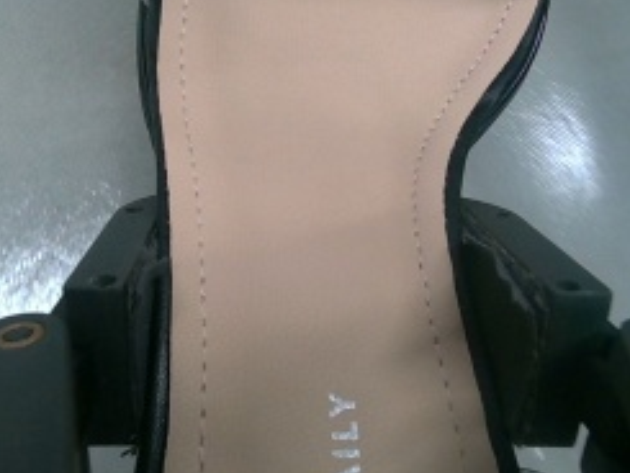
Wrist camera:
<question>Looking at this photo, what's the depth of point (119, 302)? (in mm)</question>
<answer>67</answer>
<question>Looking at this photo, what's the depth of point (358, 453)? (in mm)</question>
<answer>72</answer>
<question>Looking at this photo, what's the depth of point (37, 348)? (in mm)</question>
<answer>64</answer>
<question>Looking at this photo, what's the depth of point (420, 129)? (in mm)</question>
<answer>89</answer>
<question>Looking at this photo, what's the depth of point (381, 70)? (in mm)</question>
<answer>91</answer>
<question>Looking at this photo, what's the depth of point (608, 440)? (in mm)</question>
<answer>68</answer>
